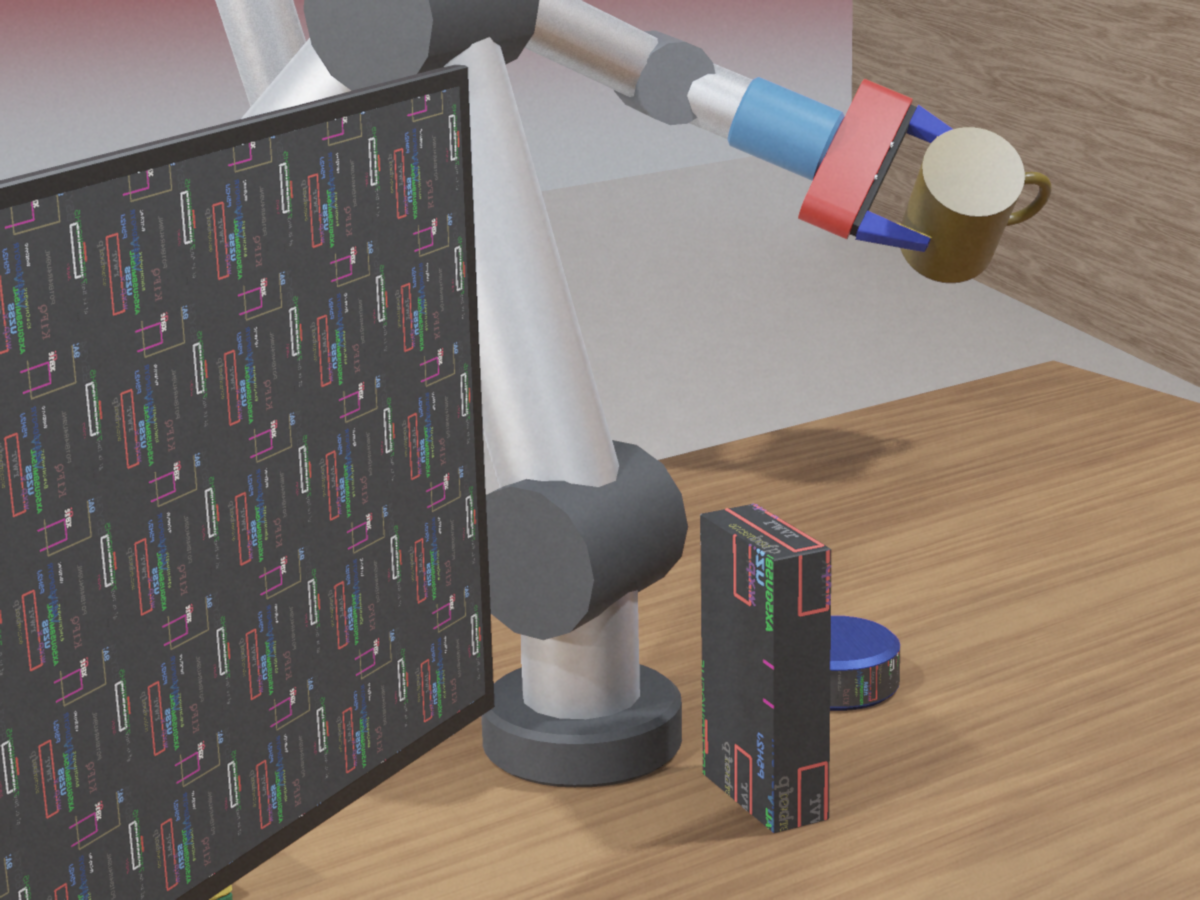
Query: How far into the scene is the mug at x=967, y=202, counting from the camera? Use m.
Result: about 1.77 metres
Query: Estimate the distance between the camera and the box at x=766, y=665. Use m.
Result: about 1.29 metres
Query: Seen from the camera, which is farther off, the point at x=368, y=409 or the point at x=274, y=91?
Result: the point at x=274, y=91
